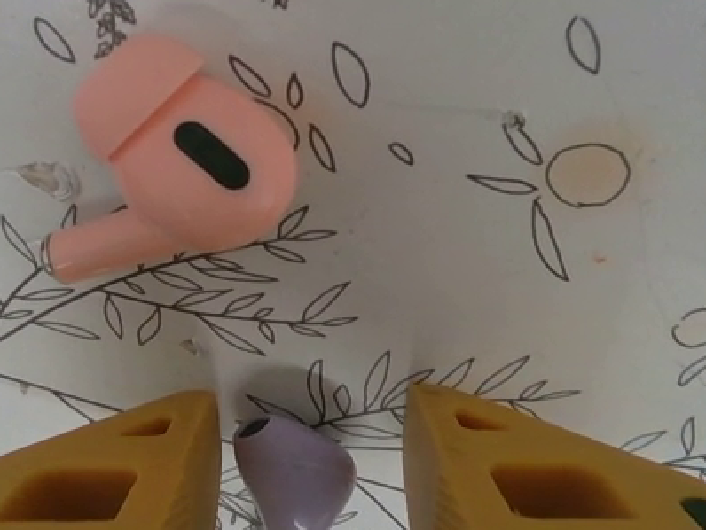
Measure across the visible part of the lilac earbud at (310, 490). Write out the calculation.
Real size ≈ 1.3 cm
Endpoints: (252, 497), (353, 486)
Size in the image = √((353 − 252)² + (497 − 486)²) = 102 px
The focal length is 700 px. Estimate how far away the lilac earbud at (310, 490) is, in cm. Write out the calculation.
Depth = focal length × real size ÷ size in the image = 700 × 1.3 ÷ 102 = 8.9 cm
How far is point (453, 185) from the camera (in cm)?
7.4
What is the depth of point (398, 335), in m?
0.086
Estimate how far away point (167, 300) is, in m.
0.085
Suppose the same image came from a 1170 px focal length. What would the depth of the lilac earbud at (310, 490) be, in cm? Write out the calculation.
Depth = focal length × real size ÷ size in the image = 1170 × 1.3 ÷ 102 = 14.9 cm
